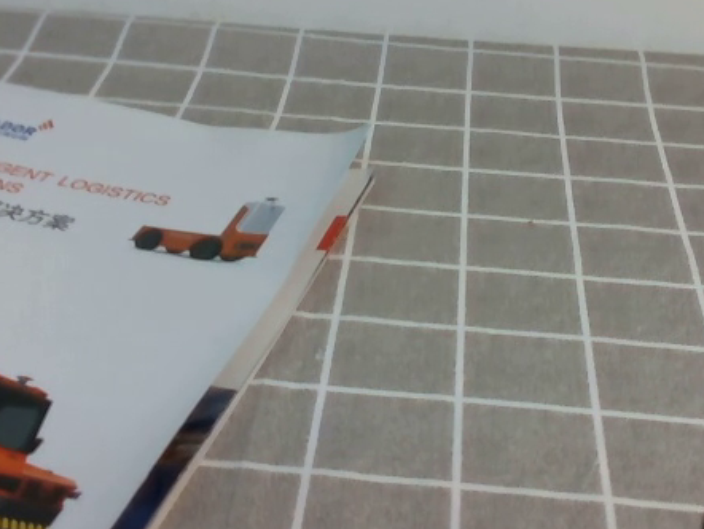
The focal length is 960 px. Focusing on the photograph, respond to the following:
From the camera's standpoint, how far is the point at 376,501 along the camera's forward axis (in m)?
0.30

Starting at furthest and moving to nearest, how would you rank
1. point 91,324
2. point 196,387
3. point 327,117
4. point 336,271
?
point 327,117
point 336,271
point 91,324
point 196,387

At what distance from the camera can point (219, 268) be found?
37.9 centimetres

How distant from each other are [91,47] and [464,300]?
0.937ft

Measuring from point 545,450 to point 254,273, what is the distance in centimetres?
13.3

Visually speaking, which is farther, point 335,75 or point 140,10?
point 140,10

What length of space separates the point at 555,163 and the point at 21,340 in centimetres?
25.8

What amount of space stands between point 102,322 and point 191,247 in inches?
2.12

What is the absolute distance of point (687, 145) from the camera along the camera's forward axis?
19.04 inches

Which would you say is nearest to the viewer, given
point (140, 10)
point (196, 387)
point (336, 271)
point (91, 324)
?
point (196, 387)

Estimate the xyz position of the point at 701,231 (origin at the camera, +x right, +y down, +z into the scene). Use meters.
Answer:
(0.154, -0.014, 0.423)

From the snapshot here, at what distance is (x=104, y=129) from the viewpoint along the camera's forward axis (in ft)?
1.52

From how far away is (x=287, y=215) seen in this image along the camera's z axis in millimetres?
410

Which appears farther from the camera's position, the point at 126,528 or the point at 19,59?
the point at 19,59

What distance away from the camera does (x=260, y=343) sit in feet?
1.14

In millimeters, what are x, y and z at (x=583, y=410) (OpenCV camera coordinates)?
(81, 51, 333)

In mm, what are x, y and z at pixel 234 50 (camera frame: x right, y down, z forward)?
(-65, -119, 550)

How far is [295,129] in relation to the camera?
19.13 inches

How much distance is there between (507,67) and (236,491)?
0.33m

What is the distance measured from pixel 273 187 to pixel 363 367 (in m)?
0.11

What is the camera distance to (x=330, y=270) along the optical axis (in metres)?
0.39

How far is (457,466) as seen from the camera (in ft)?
1.02

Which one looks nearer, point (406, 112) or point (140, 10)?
point (406, 112)
